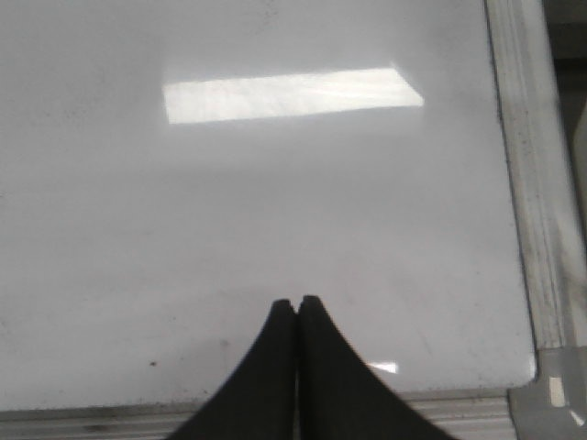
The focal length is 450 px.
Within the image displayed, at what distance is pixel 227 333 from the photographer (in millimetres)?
153

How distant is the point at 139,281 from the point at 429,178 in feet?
0.353

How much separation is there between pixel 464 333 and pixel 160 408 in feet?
0.330

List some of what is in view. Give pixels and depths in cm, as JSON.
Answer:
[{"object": "whiteboard", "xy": [275, 211], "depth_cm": 15.9}]

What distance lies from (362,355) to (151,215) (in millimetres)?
86

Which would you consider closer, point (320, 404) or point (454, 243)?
point (320, 404)

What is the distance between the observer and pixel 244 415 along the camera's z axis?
6.6 cm

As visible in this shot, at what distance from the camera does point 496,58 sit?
16.7 cm

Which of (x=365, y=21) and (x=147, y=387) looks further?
(x=365, y=21)

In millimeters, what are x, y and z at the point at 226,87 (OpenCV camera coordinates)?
(-26, -46, 166)

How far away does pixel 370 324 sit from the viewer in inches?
5.98

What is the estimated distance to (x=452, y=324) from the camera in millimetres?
149

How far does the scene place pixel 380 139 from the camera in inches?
6.48

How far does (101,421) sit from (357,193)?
0.111 metres

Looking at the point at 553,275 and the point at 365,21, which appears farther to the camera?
the point at 365,21

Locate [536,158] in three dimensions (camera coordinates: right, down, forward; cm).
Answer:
(8.5, -1.9, 16.2)

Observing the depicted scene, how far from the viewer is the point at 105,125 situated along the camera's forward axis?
162mm

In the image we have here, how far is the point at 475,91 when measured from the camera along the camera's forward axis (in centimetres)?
16.9
